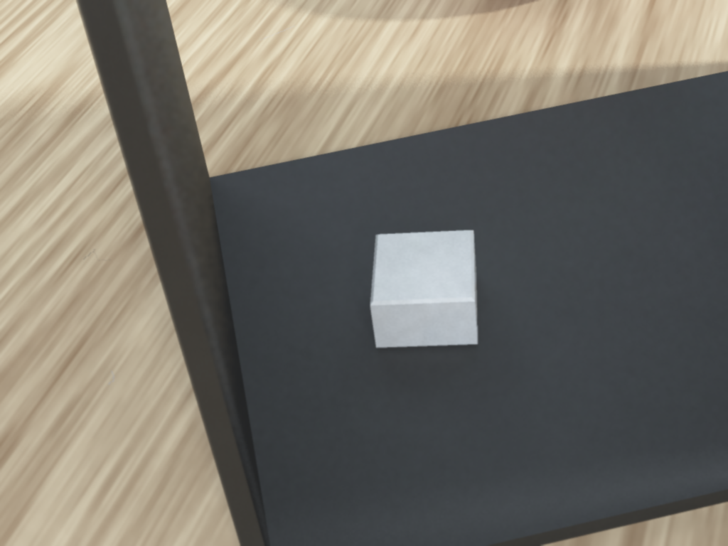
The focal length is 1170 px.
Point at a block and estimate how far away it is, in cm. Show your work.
Location: (424, 289)
Edge pixels: (421, 232), (425, 345)
Size in pixels = √((425 - 421)² + (345 - 232)²) = 113 px
True size ≈ 3.3 cm
Distance = focal length · true size / size in pixels = 1170 · 3.3 / 113 = 34.2 cm
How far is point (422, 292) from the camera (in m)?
0.317
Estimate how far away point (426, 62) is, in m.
0.448
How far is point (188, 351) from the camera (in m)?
0.216
